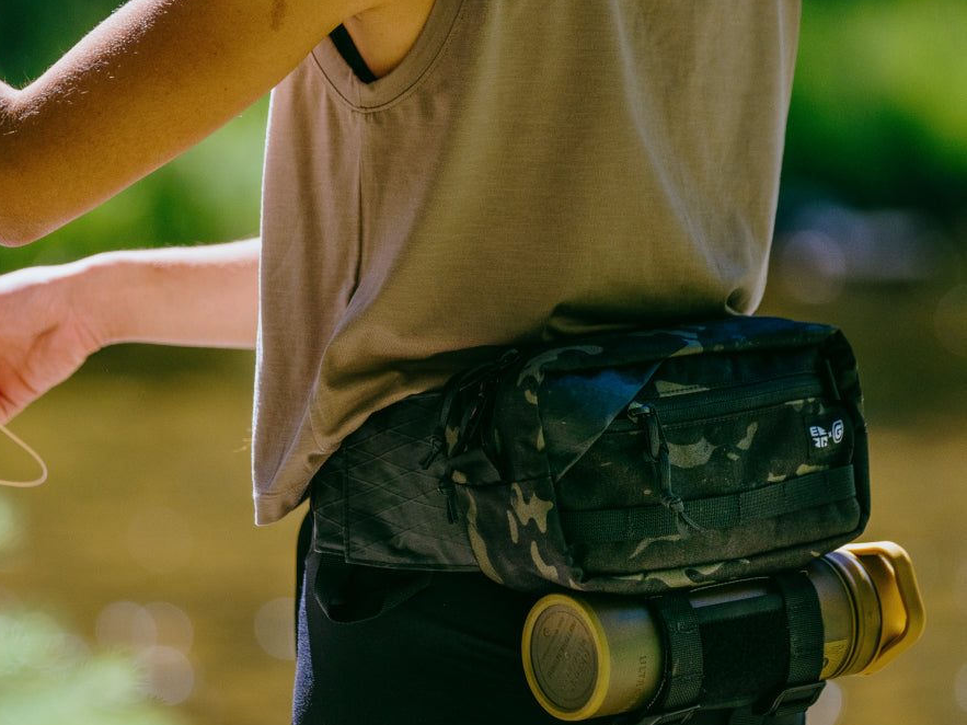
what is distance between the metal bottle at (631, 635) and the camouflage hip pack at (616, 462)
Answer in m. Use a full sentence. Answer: The distance from the metal bottle at (631, 635) to the camouflage hip pack at (616, 462) is 0.10 metres.
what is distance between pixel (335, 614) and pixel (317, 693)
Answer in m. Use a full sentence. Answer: The distance from pixel (335, 614) to pixel (317, 693) is 0.06 metres.
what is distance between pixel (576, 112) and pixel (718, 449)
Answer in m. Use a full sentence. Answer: The distance from pixel (576, 112) to pixel (718, 449) is 0.21 metres.
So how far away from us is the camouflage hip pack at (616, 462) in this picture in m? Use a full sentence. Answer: The estimated depth of the camouflage hip pack at (616, 462) from the camera is 1.33 metres.
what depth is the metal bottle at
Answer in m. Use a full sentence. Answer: The depth of the metal bottle is 1.32 metres.
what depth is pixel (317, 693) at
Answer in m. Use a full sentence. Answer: Pixel (317, 693) sits 1.42 metres from the camera.
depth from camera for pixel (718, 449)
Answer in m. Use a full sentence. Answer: Pixel (718, 449) appears at a camera distance of 1.36 metres.
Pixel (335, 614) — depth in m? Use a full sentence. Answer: As far as I can tell, pixel (335, 614) is 1.38 metres from the camera.
